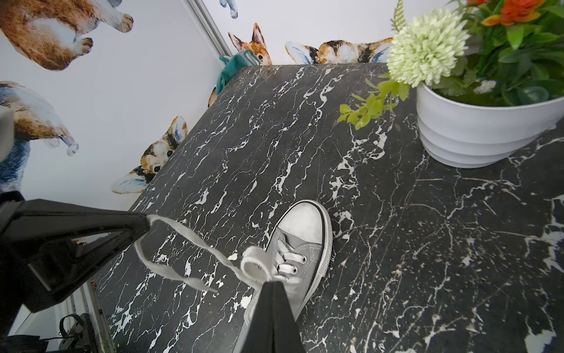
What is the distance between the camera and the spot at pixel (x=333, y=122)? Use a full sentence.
The estimated depth of the spot at pixel (x=333, y=122) from the camera is 39.4 cm.
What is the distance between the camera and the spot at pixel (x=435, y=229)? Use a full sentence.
The estimated depth of the spot at pixel (x=435, y=229) from the camera is 24.2 cm.
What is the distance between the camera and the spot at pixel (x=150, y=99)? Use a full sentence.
The estimated depth of the spot at pixel (x=150, y=99) from the camera is 59.1 cm.
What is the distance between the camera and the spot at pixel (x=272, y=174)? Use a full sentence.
The estimated depth of the spot at pixel (x=272, y=174) from the camera is 39.6 cm.
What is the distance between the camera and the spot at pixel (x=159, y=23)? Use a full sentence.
The estimated depth of the spot at pixel (x=159, y=23) from the camera is 56.0 cm.
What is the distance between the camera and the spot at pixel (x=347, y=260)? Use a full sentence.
The estimated depth of the spot at pixel (x=347, y=260) from the camera is 26.7 cm.
